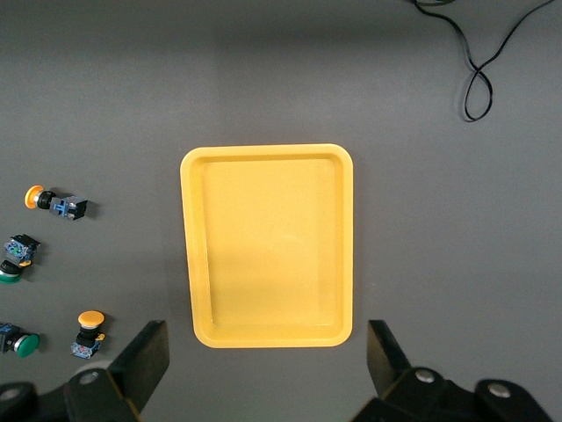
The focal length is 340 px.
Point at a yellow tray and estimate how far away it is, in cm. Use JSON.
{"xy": [268, 208], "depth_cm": 55.7}
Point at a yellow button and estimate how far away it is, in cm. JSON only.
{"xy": [90, 318], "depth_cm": 58.2}
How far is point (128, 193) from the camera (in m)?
0.56
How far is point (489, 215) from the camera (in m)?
0.55
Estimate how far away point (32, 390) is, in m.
0.10
